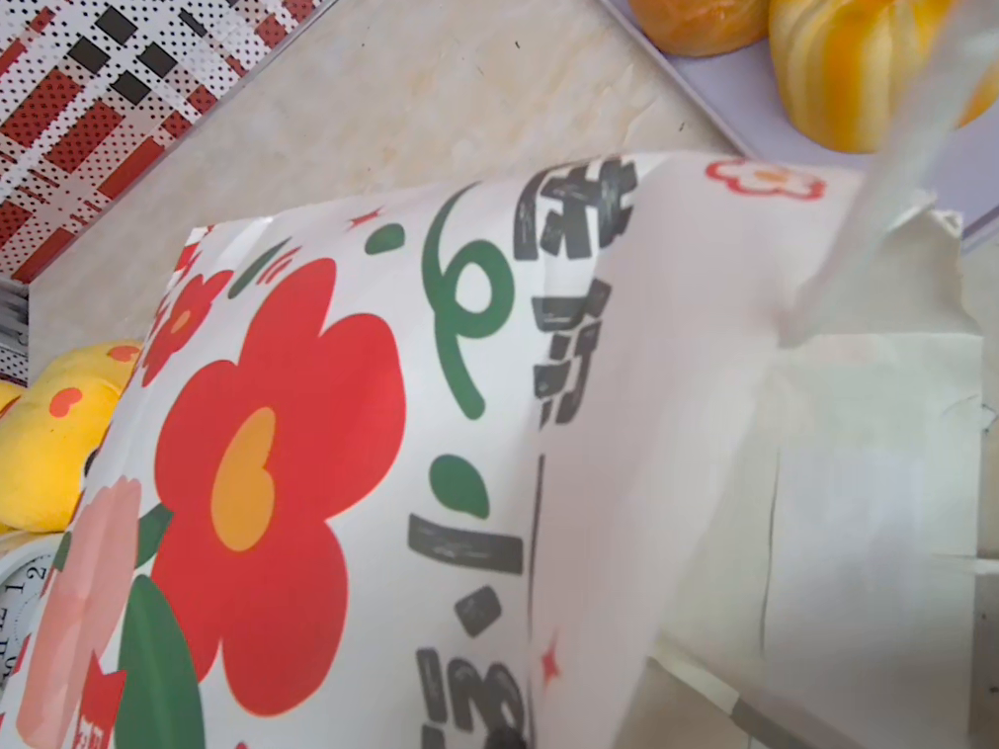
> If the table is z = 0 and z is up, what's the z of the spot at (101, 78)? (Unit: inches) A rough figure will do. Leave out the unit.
2
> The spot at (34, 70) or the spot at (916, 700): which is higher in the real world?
spot at (34, 70)
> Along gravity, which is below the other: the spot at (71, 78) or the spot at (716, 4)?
spot at (716, 4)
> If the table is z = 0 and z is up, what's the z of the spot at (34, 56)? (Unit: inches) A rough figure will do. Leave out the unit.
3
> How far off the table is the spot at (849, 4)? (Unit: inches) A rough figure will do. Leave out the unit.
2
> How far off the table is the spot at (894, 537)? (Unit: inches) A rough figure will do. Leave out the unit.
0
